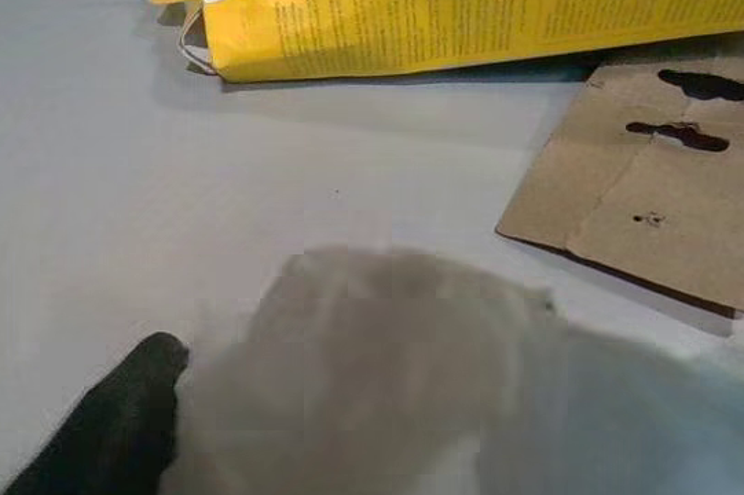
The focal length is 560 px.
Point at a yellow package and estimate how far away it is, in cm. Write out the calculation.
Pixel: (268, 35)
Opposite edges: (206, 35), (696, 35)
Size in pixels = 696 − 206 = 490 px
Real size ≈ 12.6 cm
Distance from the camera = focal length × real size ÷ size in pixels = 560 × 12.6 ÷ 490 = 14.4 cm
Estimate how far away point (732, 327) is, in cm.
10.4
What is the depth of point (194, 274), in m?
0.119
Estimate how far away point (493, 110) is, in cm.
15.1
